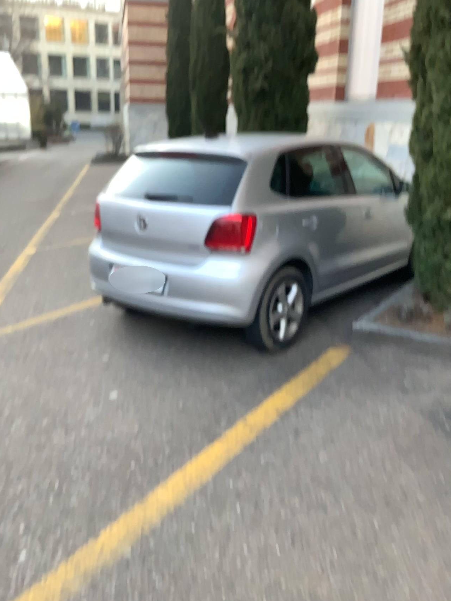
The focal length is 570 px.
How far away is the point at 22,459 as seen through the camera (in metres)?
2.72

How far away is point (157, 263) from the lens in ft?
12.2

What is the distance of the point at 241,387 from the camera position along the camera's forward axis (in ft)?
11.2

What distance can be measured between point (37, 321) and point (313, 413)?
2.40 meters

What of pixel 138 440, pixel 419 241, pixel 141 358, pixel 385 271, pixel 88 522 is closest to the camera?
pixel 88 522

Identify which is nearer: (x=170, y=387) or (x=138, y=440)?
(x=138, y=440)

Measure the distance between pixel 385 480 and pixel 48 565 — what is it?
55.9 inches

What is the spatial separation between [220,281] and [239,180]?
0.67 meters

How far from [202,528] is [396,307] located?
2.68 metres

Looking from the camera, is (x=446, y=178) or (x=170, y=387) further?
(x=446, y=178)

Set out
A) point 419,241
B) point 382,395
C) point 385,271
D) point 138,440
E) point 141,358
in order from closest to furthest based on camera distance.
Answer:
point 138,440, point 382,395, point 141,358, point 419,241, point 385,271

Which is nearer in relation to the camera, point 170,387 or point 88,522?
point 88,522

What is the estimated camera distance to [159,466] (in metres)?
2.64

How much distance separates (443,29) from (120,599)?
12.0 ft

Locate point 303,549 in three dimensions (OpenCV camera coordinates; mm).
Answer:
(289, 927, 2136)

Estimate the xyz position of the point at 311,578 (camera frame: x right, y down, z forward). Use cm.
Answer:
(30, 97, 199)

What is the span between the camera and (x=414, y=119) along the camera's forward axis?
398 cm

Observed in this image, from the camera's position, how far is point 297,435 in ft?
9.45

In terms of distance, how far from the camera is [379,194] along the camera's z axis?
490 cm

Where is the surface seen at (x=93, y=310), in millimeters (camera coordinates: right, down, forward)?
(-1072, 83, 4661)

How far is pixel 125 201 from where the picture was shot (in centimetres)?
389

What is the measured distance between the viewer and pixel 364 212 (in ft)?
15.0

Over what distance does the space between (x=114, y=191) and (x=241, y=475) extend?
2260 mm
